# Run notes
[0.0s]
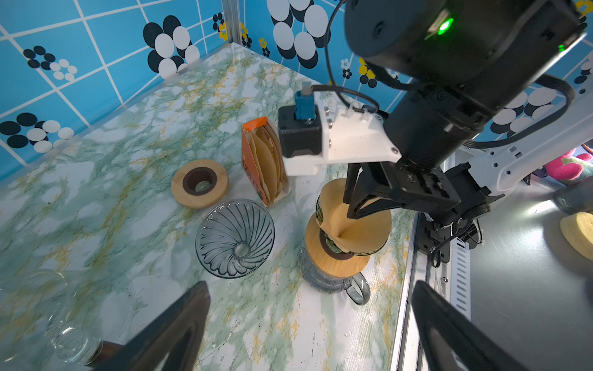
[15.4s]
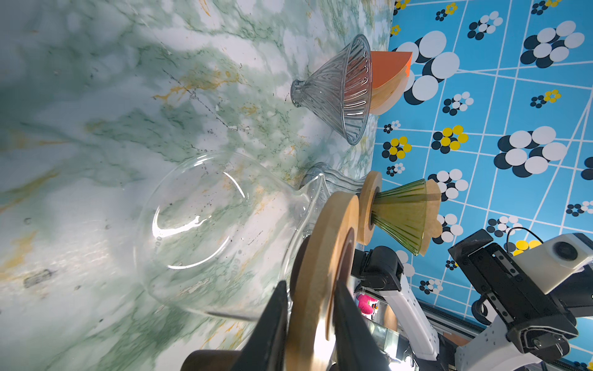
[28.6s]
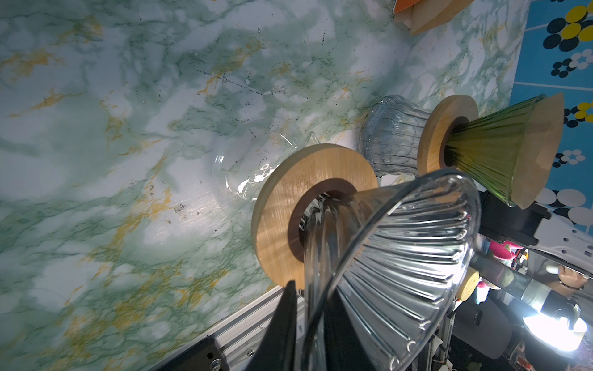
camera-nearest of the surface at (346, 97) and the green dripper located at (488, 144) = The green dripper located at (488, 144)
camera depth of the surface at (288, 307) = 75 millimeters
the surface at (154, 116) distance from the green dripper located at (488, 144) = 294 millimeters
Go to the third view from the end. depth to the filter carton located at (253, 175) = 404 millimeters
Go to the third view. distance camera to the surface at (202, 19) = 175 millimeters
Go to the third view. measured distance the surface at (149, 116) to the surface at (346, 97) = 214 millimeters
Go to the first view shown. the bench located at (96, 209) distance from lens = 368 millimeters
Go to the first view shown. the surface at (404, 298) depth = 377 millimeters
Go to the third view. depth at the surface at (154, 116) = 177 millimeters
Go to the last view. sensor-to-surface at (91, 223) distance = 175 millimeters
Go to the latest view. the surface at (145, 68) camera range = 166 millimeters
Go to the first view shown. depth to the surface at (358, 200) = 208 millimeters
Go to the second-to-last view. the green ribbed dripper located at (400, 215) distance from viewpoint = 257 millimeters
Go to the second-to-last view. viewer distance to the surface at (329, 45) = 332 millimeters
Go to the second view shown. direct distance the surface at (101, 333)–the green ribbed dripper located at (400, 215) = 277 millimeters
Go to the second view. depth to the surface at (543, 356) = 272 millimeters
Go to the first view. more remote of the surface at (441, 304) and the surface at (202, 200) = The surface at (202, 200)
